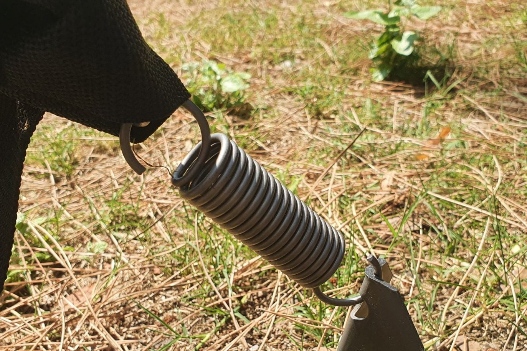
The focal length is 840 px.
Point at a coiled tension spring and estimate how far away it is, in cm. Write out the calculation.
Position in the image: (255, 209)
Opposite edges: (124, 125), (359, 297)
Size in the image = √((359 - 124)² + (297 - 125)²) = 291 px
Physical size ≈ 11.6 cm
Depth = focal length × physical size / size in the image = 840 × 11.6 / 291 = 33.5 cm
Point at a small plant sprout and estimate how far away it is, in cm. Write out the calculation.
Position in the image: (215, 85)
Opposite edges: (182, 69), (245, 96)
Size in the image = √((245 - 182)² + (96 - 69)²) = 69 px
Physical size ≈ 5.5 cm
Depth = focal length × physical size / size in the image = 840 × 5.5 / 69 = 67.0 cm
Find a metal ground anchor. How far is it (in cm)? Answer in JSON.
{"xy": [371, 348], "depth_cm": 37.8}
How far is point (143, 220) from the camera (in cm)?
54.8
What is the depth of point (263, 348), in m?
0.449
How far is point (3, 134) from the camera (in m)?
0.359
